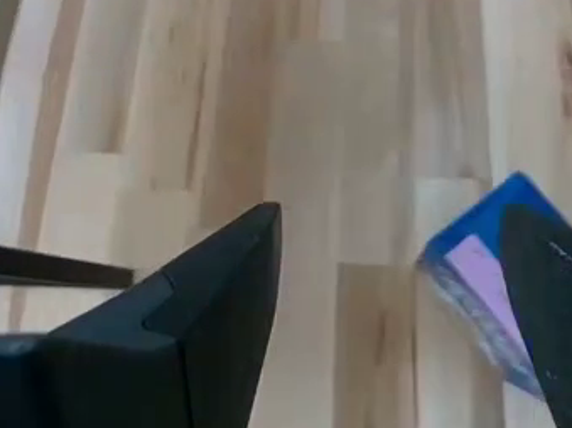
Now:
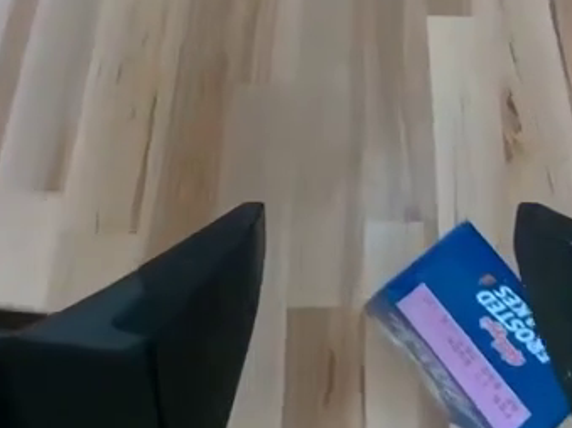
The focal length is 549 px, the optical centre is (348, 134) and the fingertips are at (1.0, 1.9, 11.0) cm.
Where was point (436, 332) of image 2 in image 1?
[487, 285]
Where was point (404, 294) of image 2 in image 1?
[453, 245]
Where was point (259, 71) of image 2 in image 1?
[307, 30]
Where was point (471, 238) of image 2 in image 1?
[524, 189]
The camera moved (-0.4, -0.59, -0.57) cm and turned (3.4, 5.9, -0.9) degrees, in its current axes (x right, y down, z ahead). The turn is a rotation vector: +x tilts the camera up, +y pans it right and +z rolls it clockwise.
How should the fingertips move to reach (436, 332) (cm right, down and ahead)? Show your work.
In image 1: (487, 285)
Lens distortion: small, but the parallax is too slight for a reliable depth
Estimated depth ~ 18.7 cm
Right of the camera = (x - centre x) * depth / focal length = (436 - 348) * 18.7 / 549 = 3.0 cm
Down from the camera = (y - centre y) * depth / focal length = (332 - 134) * 18.7 / 549 = 6.7 cm
Offset = (right, down, depth) - fingertips = (3.0, 6.7, 18.7) - (1.0, 1.9, 11.0) = (2.0, 4.8, 7.7) cm
Is that point where the fingertips would close? no
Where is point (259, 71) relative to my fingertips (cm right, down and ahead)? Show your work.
In image 1: (307, 30)
Lens distortion: small
Without the rotation = (307, 30) rotated by (-3.4, -5.9, 0.9) degrees = (252, 61)
Disparity in y = 61 - 71 = -10 px
Pixels from centre = 61 - 134 = -73 px
Depth = (focal length * move down - pixels from centre * move ahead) / disparity = (549 * (-0.59) - (-73) * (-0.57)) / (-10) = (-323.91 - 41.61) / (-10) = -365.52 / (-10) = 36.6 cm
Right of the camera = (x - centre x) * depth / focal length = (259 - 348) * 36.6 / 549 = -5.9 cm
Down from the camera = (y - centre y) * depth / focal length = (71 - 134) * 36.6 / 549 = -4.2 cm
Offset = (right, down, depth) - fingertips = (-5.9, -4.2, 36.6) - (1.0, 1.9, 11.0) = (-6.9, -6.1, 25.6) cm
Is that point where the fingertips would close? no
